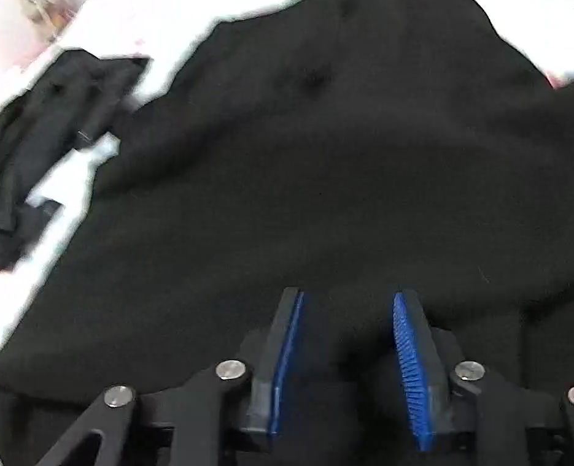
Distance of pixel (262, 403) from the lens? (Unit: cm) 7.2 centimetres
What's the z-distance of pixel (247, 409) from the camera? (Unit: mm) 71 millimetres
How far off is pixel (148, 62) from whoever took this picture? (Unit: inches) 20.8 inches
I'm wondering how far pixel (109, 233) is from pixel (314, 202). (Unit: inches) 6.4 inches
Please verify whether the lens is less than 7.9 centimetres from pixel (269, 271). no
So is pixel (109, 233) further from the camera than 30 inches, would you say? no
